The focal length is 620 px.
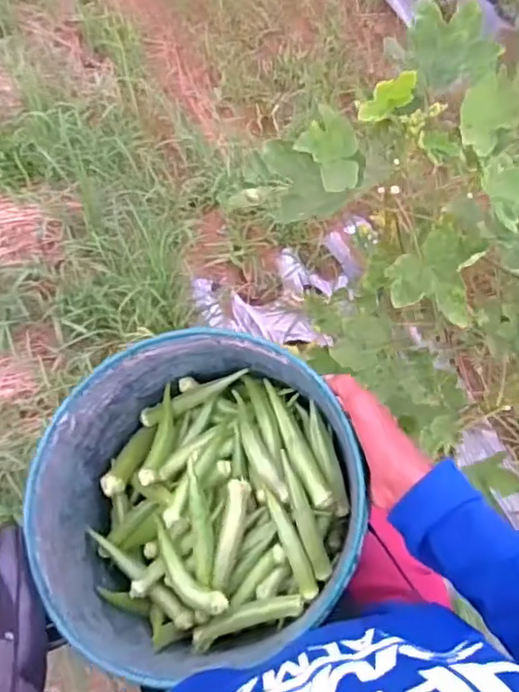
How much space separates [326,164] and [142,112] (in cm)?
109.3

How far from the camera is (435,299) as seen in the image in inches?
33.09

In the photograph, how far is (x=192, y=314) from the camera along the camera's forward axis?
4.696ft

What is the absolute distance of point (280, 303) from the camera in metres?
1.470

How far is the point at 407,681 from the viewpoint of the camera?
0.298 m

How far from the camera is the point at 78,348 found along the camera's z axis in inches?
53.43

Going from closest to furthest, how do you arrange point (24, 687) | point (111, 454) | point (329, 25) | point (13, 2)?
point (24, 687)
point (111, 454)
point (13, 2)
point (329, 25)

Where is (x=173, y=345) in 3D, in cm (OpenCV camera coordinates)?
(-8.0, -0.3, 60.9)

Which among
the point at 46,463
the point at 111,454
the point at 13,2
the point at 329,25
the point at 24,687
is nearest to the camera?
the point at 24,687

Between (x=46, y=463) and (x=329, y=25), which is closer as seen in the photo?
(x=46, y=463)

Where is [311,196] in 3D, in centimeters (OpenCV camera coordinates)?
(7.7, -21.6, 86.1)

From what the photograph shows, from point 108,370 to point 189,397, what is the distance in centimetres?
11.4

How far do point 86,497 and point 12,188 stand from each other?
109.5 cm

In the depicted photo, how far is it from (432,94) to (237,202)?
1.094 ft

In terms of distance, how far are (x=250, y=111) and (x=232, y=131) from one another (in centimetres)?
17.5

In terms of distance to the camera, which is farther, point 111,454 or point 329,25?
point 329,25

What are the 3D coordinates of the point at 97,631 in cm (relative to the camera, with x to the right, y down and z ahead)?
(-13.2, 23.7, 55.7)

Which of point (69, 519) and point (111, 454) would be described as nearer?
point (69, 519)

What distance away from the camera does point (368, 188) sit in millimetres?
1012

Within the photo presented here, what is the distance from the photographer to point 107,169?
155.1 centimetres

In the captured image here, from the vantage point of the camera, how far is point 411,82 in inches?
28.27

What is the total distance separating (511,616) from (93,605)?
0.360 metres

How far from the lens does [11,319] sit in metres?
1.343
